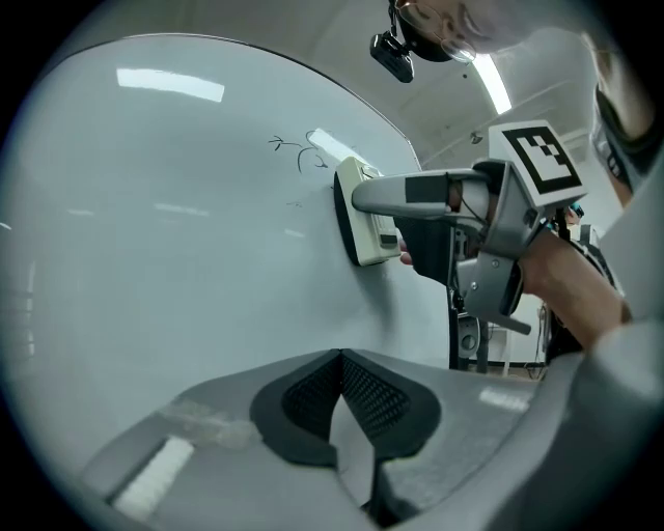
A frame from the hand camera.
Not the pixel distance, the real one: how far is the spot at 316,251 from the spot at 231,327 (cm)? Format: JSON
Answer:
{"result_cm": 8.6}
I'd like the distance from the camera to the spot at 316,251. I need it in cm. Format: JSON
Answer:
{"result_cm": 13.3}
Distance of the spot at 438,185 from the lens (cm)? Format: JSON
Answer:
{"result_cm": 8.3}
